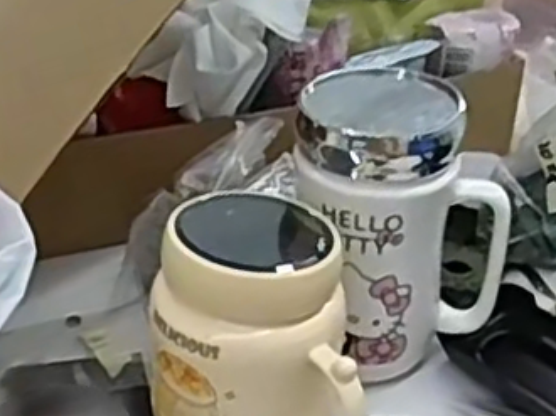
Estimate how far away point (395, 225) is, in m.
0.448
